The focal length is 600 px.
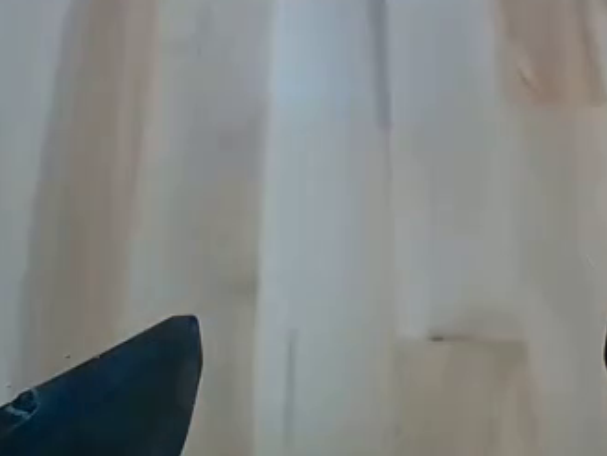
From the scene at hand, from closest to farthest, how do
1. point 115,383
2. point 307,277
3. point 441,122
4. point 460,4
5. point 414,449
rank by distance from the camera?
1. point 115,383
2. point 414,449
3. point 307,277
4. point 441,122
5. point 460,4

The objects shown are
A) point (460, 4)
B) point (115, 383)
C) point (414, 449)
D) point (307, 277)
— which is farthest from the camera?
point (460, 4)

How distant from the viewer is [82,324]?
19.8 centimetres

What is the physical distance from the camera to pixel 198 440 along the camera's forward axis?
0.603 feet

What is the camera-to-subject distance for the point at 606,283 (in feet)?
0.655

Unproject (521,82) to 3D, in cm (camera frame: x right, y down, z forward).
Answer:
(8.6, -5.8, 23.2)

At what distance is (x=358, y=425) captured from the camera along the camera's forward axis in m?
0.184

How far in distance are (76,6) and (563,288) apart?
214 mm

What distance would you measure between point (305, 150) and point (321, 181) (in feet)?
0.046

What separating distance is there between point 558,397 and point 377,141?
0.358ft

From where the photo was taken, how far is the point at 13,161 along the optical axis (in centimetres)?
22.1

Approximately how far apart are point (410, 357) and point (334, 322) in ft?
0.089

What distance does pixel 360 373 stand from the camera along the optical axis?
7.48 inches

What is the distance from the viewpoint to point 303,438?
0.601 ft

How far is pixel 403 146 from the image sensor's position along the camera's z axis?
221 millimetres

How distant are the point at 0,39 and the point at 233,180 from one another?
0.108 meters

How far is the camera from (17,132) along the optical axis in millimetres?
225

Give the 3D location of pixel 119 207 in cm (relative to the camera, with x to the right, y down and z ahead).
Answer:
(-6.3, -0.7, 21.4)

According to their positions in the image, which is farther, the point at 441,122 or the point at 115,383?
the point at 441,122

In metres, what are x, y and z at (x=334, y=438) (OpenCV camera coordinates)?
(0.010, 0.065, 0.183)

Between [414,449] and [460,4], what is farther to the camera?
[460,4]

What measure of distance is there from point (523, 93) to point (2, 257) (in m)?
0.196

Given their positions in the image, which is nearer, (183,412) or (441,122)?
(183,412)
